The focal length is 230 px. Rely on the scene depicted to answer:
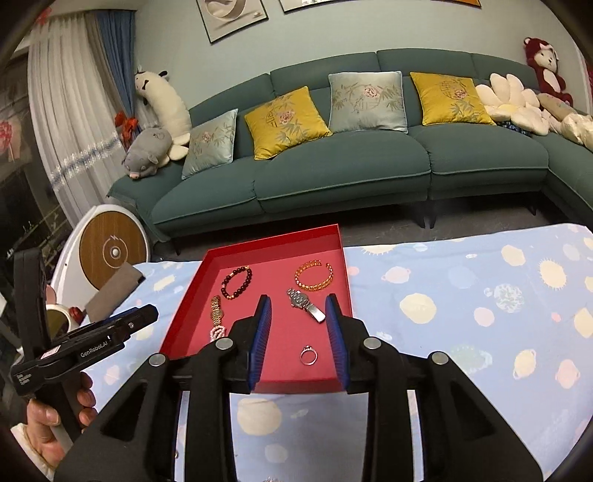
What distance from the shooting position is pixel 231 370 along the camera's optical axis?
0.220ft

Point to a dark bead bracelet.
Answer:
[237,283]

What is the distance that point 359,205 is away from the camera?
0.860m

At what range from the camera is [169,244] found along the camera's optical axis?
58.51 inches

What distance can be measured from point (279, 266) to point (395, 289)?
0.191 meters

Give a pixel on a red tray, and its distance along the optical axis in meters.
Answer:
(185, 308), 0.300 meters

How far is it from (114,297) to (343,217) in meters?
1.054

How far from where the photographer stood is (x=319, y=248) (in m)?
0.375

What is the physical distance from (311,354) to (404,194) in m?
0.750

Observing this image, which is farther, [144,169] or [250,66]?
[250,66]

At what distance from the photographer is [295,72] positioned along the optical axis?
1154 millimetres

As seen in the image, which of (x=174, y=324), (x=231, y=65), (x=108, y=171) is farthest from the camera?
(x=231, y=65)

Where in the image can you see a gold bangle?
[314,275]

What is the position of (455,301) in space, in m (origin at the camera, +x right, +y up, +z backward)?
(0.196, -0.076, -0.225)

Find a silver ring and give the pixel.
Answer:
(308, 355)

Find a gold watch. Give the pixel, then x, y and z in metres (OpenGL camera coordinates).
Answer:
(216, 310), at (-0.122, -0.108, -0.323)

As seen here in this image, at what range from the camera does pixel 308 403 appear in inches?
7.42

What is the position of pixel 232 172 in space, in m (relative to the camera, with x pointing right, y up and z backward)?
(-0.309, 0.325, -1.033)

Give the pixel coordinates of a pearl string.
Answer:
(216,333)

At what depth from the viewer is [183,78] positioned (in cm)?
133.1

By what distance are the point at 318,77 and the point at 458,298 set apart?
1394 mm

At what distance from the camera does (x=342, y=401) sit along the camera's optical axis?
18.2cm

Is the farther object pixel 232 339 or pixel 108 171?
pixel 108 171
